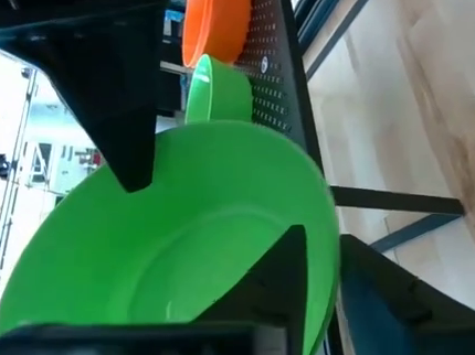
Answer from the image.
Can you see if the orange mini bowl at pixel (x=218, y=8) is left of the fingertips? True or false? true
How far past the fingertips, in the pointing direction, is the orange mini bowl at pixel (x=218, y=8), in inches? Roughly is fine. 12
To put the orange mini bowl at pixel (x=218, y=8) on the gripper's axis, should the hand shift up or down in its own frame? up
